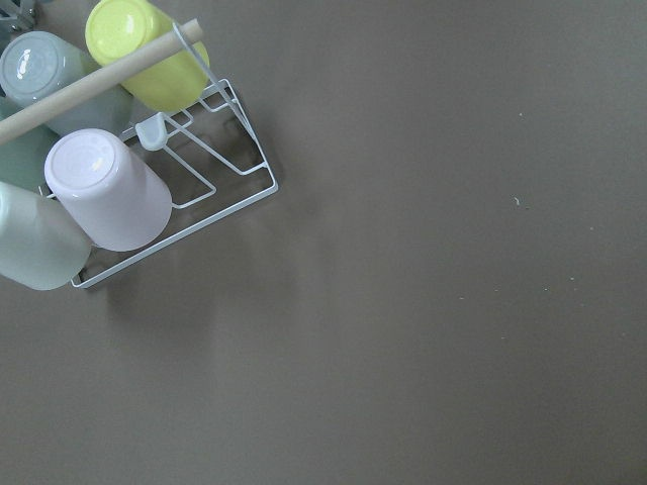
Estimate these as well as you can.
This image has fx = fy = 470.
Along the camera's viewing axis, point (164, 109) is 40.9 cm out.
Between point (356, 136) and point (531, 410), the lens is nearest to point (531, 410).
Weighing point (613, 49) against point (164, 213) for camera distance, the nearer is point (164, 213).
Along the camera's viewing axis, point (567, 387) is 40.6 cm out.
Relative to the camera, point (597, 290) sits at a depth of 41.6 cm.
